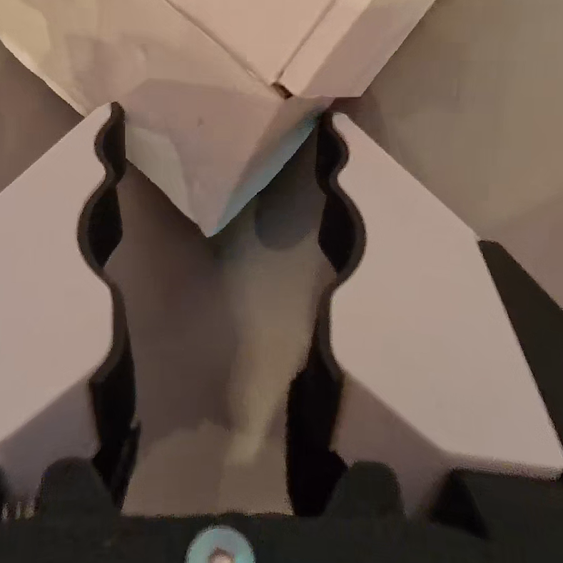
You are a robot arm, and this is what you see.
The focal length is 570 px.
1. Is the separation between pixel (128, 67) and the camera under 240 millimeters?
yes
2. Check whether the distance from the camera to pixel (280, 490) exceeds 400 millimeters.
no
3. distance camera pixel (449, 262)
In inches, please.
roughly 3.6 inches
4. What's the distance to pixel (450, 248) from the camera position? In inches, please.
roughly 3.7 inches
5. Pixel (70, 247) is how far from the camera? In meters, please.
roughly 0.087 meters
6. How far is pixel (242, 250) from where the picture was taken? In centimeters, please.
roughly 17.6 centimeters
